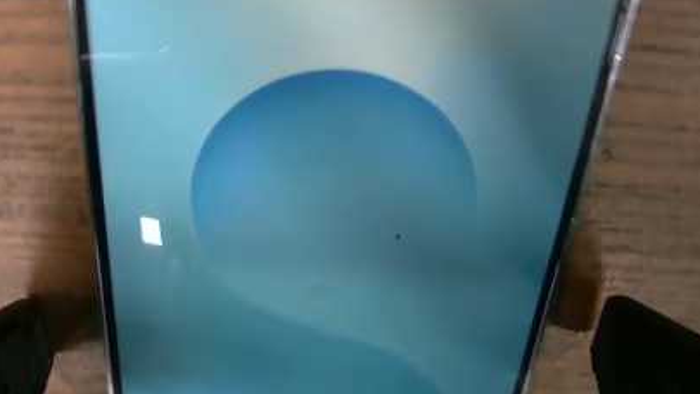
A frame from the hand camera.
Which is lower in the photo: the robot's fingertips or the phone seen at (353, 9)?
The robot's fingertips.

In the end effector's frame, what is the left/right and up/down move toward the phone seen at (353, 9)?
0.005 m right and 0.053 m up.

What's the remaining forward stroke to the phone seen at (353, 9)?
0.007 m.

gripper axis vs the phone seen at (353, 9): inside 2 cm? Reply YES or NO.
NO.

